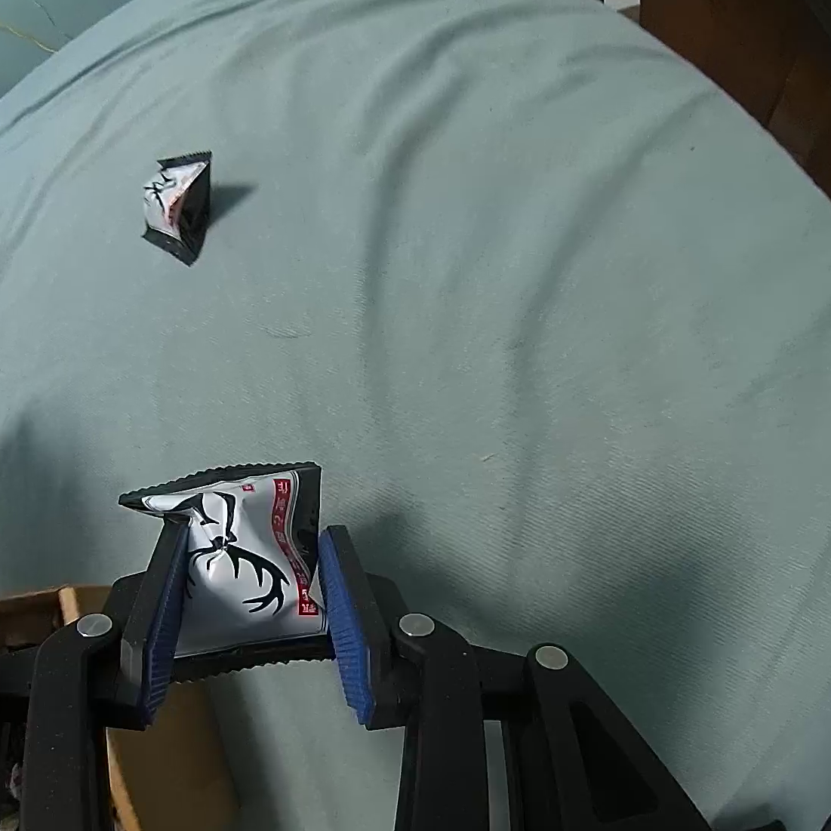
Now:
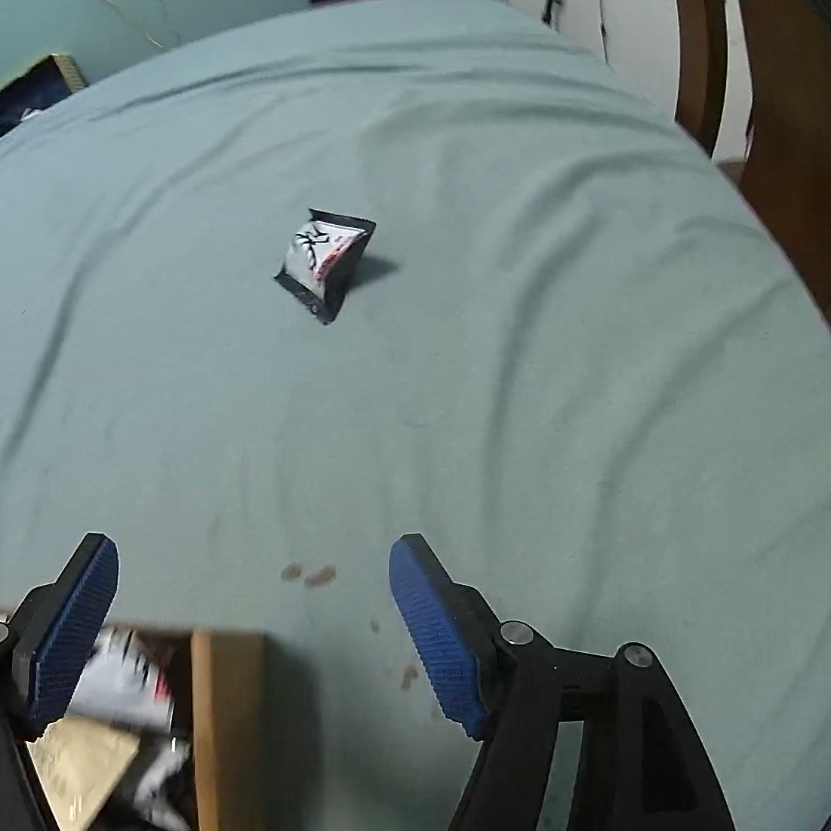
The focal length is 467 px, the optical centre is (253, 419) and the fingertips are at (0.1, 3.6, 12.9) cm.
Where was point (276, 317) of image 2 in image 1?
[147, 272]
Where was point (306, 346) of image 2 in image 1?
[175, 290]
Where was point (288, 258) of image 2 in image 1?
[146, 213]
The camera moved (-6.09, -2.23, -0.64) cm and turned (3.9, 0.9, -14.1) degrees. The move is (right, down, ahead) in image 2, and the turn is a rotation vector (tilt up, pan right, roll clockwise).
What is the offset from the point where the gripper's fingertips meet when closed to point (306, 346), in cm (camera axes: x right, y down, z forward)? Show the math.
In image 1: (175, 290)
Lens distortion: small
With the camera's turn undone = (175, 290) rotated by (-3.9, -0.9, 14.1) degrees = (198, 307)
Disparity in x = 198 - 306 = -108 px
Pixels from centre = 198 - 253 = -55 px
Depth = (focal length · move right - pixels from centre · move ahead) / disparity = (467 · (-6.09) - (-55) · (-0.64)) / (-108) = (-2844.03 - 35.2) / (-108) = -2879.23 / (-108) = 26.7 cm
Right of the camera = (x - centre x) · depth / focal length = (306 - 253) · 26.7 / 467 = 3.0 cm
Down from the camera = (y - centre y) · depth / focal length = (346 - 419) · 26.7 / 467 = -4.2 cm
From the fingertips = (right, down, depth) - fingertips = (3.0, -4.2, 26.7) - (0.1, 3.6, 12.9) = (2.9, -7.8, 13.8) cm
Would the fingertips close on that exact spot? no
